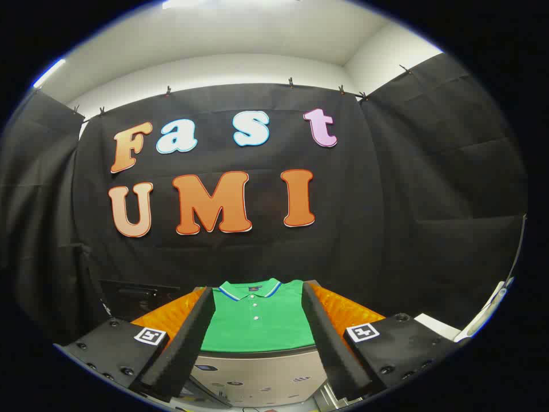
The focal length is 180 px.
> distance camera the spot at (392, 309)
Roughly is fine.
Approximately 84 cm.
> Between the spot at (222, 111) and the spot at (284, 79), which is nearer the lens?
The spot at (222, 111).
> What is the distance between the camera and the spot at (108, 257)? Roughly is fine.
Roughly 73 cm.
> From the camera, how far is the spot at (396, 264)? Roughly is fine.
Close to 89 cm.
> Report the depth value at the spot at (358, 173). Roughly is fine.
Around 101 cm.
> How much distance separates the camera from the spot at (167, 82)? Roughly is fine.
Roughly 93 cm.
